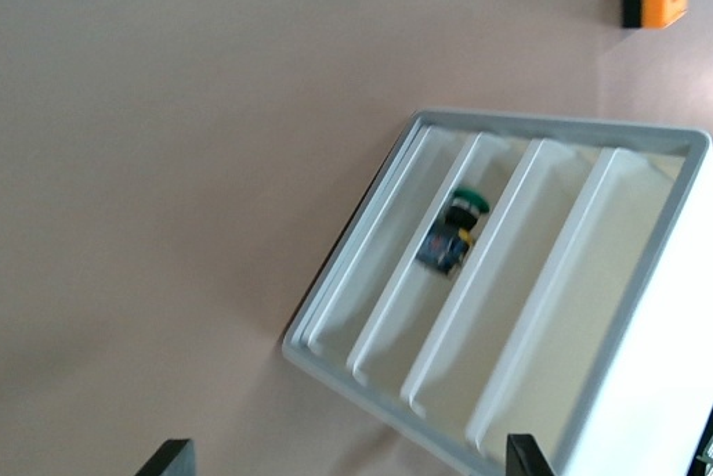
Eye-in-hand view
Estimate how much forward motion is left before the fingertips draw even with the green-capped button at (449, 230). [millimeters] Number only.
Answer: 321
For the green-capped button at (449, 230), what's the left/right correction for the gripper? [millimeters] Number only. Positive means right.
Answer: 66
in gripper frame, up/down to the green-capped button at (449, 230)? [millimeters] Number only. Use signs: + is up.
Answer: 49
